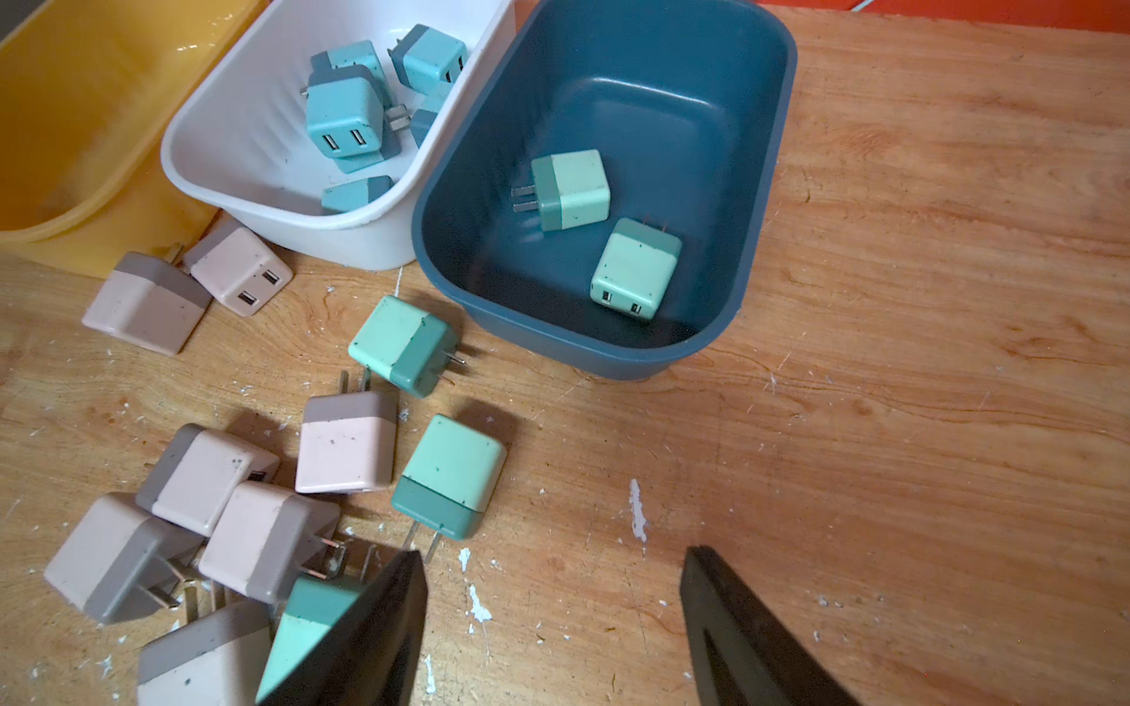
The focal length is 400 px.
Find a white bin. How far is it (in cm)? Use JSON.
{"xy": [241, 157], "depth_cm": 27.2}
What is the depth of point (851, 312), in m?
0.241
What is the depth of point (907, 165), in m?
0.280
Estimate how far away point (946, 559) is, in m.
0.191
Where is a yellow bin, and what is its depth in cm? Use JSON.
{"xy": [103, 65], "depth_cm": 32.1}
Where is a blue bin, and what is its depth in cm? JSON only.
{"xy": [653, 82], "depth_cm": 30.7}
